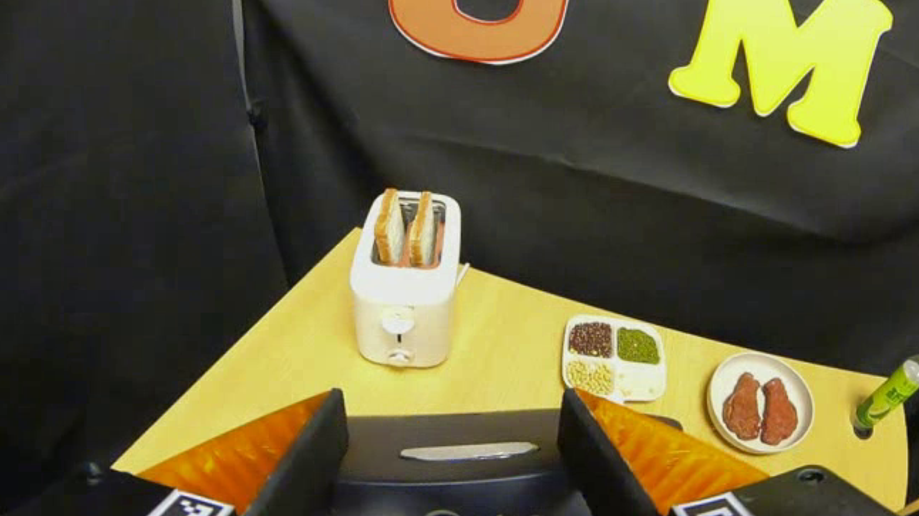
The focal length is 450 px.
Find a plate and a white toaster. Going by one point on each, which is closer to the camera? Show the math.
Plate: pixel (754, 364), depth ≈ 53.0 cm
White toaster: pixel (400, 293), depth ≈ 44.6 cm
Comparison: 44.6 < 53.0
Answer: white toaster
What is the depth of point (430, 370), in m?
0.521
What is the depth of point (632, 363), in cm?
53.6
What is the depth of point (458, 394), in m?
0.495
